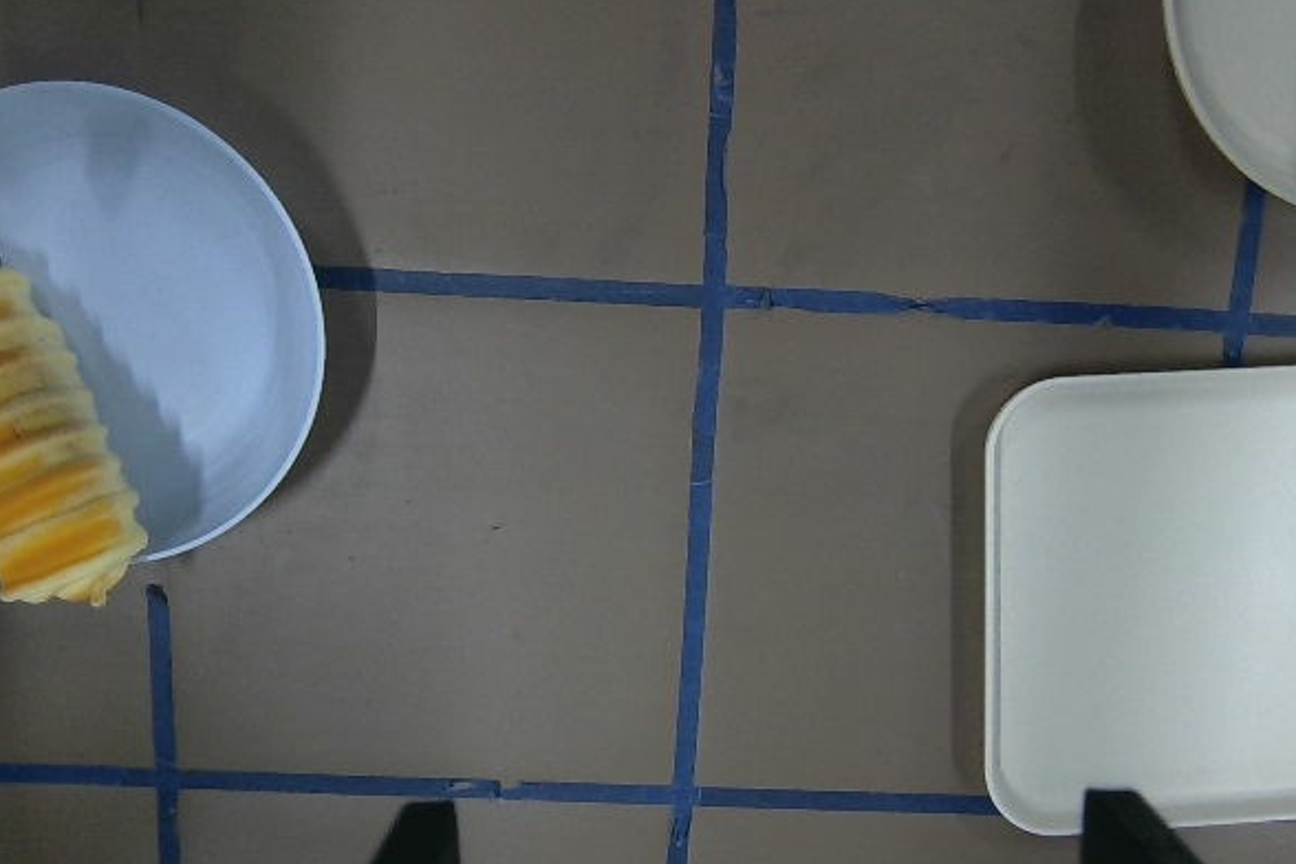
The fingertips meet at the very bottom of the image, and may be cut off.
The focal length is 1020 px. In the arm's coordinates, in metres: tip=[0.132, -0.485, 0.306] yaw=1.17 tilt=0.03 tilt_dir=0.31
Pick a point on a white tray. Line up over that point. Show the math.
White tray: pixel (1191, 523)
Going straight down, the gripper lands at: (702, 495)
Error right in the picture ≈ 0.229 m
Error up in the picture ≈ -0.018 m
Picture right, in the arm's axes = (cos(yaw), sin(yaw)) = (cos(1.17), sin(1.17)) = (0.390, 0.921)
Picture up, in the arm's axes = (-sin(yaw), cos(yaw)) = (-0.921, 0.390)
Move = error right × picture right + error up × picture up = 0.229 × (0.390, 0.921) + (-0.018) × (-0.921, 0.390) = (0.106, 0.204) m
Target = tip + move = (0.132, -0.485) + (0.106, 0.204) = (0.238, -0.281) m
Length of the move = √(0.106² + 0.204²) = 0.230 m
Lined up to begin with (within 0.02 m)? 0.230 ≥ 0.02, so no
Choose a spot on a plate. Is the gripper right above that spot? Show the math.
Plate: pixel (157, 247)
Going straight down, the gripper lands at: (702, 495)
Error right in the picture ≈ -0.235 m
Error up in the picture ≈ 0.116 m
Picture right, in the arm's axes = (cos(yaw), sin(yaw)) = (cos(1.17), sin(1.17)) = (0.390, 0.921)
Picture up, in the arm's axes = (-sin(yaw), cos(yaw)) = (-0.921, 0.390)
Move = error right × picture right + error up × picture up = -0.235 × (0.390, 0.921) + 0.116 × (-0.921, 0.390) = (-0.198, -0.171) m
Target = tip + move = (0.132, -0.485) + (-0.198, -0.171) = (-0.066, -0.656) m
Length of the move = √((-0.198)² + (-0.171)²) = 0.262 m
Lined up (within 0.02 m)? 0.262 ≥ 0.02, so no
